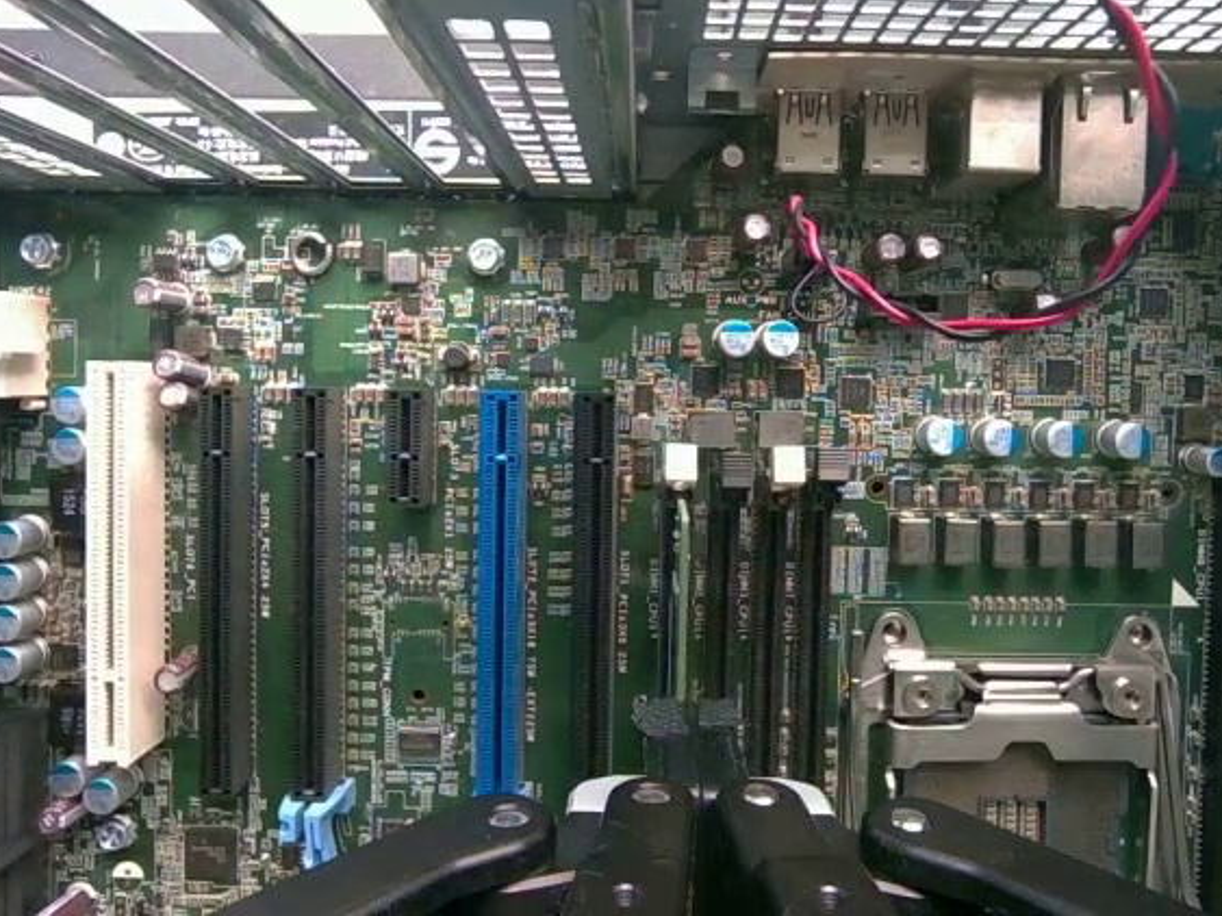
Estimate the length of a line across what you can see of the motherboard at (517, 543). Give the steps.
Real size ≈ 26.9 cm
Opposite edges: (7, 557), (1211, 525)
Apparent size = √((1211 − 7)² + (557 − 525)²) = 1204 px
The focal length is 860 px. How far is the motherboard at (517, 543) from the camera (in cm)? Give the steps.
Depth = focal length × real size / apparent size = 860 × 26.9 / 1204 = 19.2 cm
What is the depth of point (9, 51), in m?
0.113
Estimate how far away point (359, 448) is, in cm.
19.2
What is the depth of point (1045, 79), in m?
0.161
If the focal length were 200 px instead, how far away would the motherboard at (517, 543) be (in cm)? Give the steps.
Depth = focal length × real size / apparent size = 200 × 26.9 / 1204 = 4.5 cm
